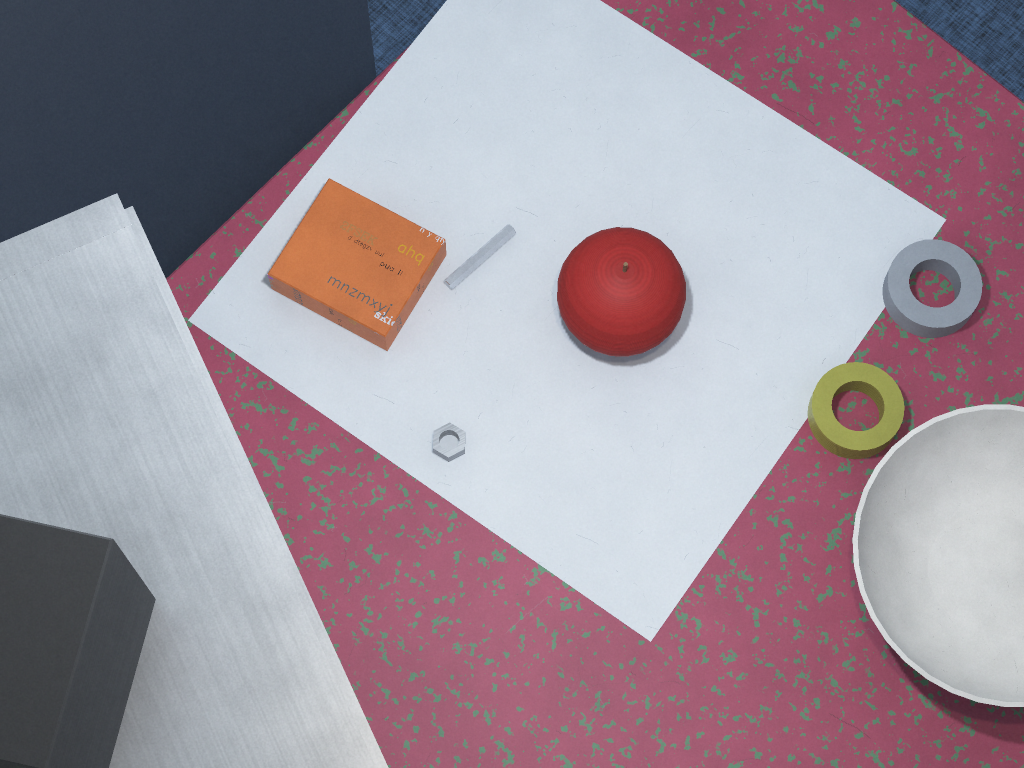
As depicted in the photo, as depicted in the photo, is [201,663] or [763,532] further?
[763,532]

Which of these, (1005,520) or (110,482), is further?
(1005,520)

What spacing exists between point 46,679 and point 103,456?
0.139m

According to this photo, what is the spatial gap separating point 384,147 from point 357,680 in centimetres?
34.2

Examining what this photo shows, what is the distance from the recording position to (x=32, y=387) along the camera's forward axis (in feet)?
2.683

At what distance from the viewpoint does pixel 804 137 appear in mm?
1367

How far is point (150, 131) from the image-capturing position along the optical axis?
1.998 m

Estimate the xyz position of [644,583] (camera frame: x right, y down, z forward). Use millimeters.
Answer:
(79, 119, 1275)

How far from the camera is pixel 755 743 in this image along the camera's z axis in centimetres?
124.7

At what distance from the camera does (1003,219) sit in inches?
53.17

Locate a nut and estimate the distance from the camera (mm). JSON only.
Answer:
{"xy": [449, 431], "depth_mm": 1297}

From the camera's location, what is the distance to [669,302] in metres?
1.268

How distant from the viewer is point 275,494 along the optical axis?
1.292 m

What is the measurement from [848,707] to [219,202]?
1178 mm

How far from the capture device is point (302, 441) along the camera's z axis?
4.272 ft

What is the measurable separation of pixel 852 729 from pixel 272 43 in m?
1.074

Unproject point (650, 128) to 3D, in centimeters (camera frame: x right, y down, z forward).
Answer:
(8.9, -16.4, 136.8)

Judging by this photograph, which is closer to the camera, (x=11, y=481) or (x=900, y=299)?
(x=11, y=481)
